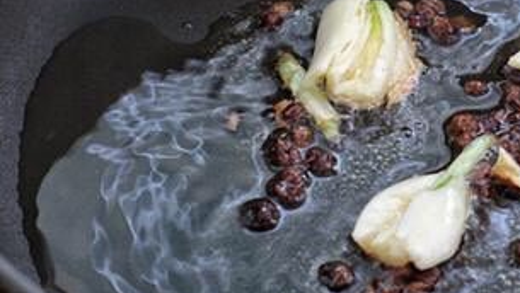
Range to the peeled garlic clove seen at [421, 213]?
365 millimetres
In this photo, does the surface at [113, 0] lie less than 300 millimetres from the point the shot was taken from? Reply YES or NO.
NO
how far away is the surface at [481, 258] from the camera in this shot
369 millimetres
